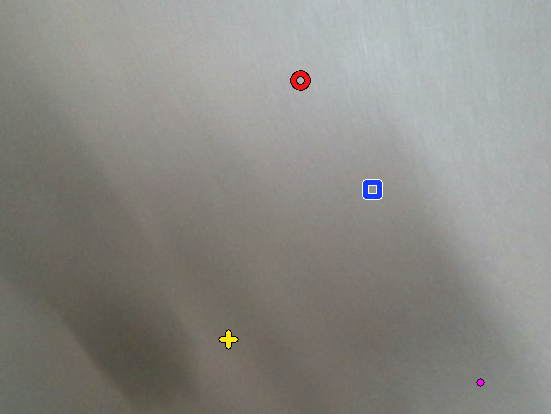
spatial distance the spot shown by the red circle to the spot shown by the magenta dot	10.5 centimetres.
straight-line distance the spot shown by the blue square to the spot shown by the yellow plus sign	6.5 centimetres.
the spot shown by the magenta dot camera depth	17.4 centimetres.
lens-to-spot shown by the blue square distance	17.1 centimetres.
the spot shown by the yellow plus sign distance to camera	18.0 centimetres.
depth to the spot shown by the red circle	16.9 centimetres.
